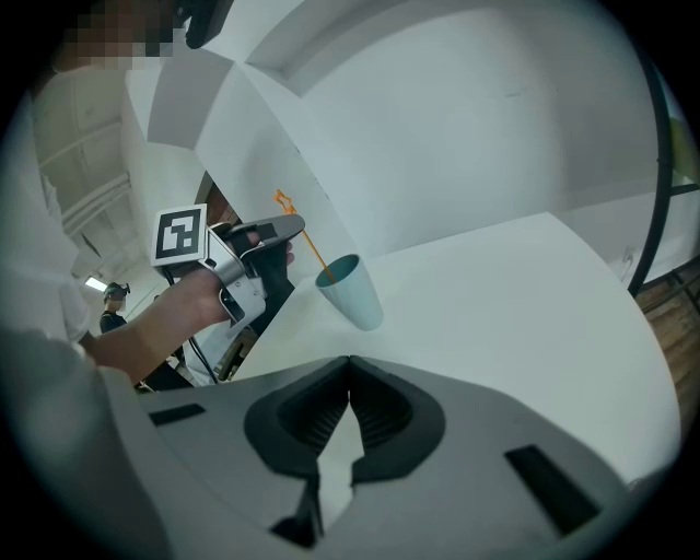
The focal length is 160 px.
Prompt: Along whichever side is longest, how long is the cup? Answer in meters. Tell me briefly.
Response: It measures roughly 0.127 m.

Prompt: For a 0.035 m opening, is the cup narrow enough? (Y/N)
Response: N

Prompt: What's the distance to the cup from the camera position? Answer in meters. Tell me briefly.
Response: Estimated at 0.233 m.

